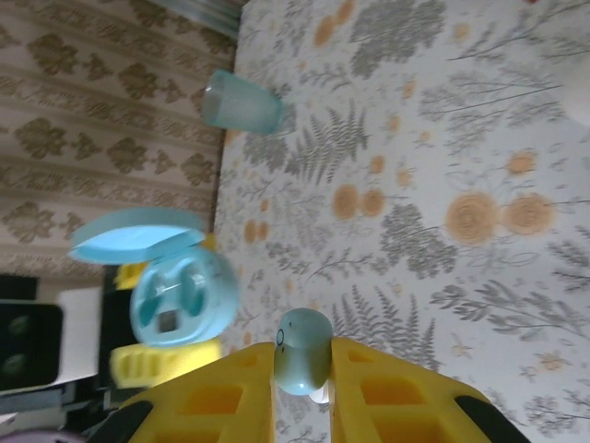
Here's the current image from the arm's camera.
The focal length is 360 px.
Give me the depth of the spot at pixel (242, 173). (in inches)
24.3 inches
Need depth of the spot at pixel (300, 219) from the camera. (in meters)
0.470 meters
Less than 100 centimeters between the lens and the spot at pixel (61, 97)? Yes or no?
yes
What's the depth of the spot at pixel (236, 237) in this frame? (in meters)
0.611 meters
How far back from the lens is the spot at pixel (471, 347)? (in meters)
0.273 meters
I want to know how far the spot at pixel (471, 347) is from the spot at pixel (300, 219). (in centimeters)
25.6 centimeters
